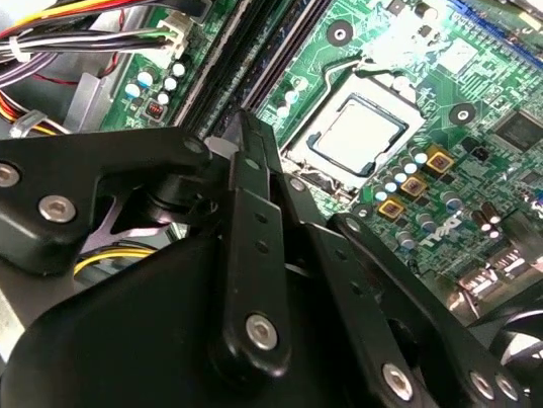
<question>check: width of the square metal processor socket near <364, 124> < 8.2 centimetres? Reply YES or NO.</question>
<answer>YES</answer>
